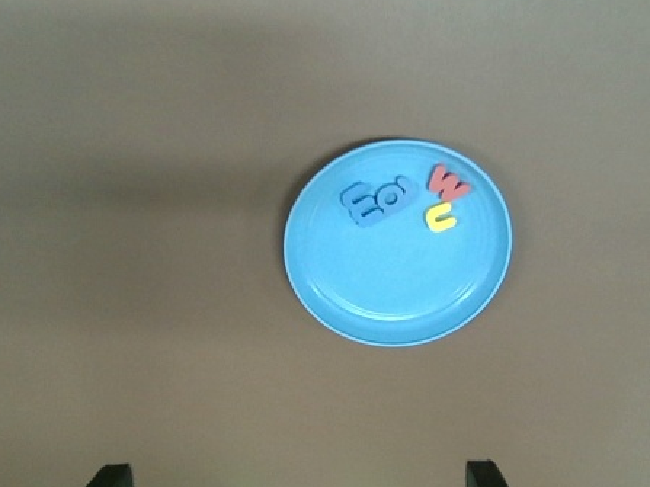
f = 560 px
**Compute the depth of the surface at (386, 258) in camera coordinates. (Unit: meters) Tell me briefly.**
Relative to the camera, the surface at (386, 258) sits at a depth of 0.512 m.

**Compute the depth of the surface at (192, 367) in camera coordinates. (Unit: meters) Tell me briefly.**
Relative to the camera, the surface at (192, 367) sits at a depth of 0.573 m.

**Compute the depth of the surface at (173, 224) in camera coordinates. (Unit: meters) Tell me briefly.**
Relative to the camera, the surface at (173, 224) sits at a depth of 0.509 m.

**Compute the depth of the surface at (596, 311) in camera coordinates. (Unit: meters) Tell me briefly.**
Relative to the camera, the surface at (596, 311) sits at a depth of 0.533 m.

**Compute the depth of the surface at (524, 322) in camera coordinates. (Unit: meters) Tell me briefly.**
Relative to the camera, the surface at (524, 322) sits at a depth of 0.540 m.

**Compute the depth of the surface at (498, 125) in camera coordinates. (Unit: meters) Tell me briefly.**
Relative to the camera, the surface at (498, 125) sits at a depth of 0.465 m.

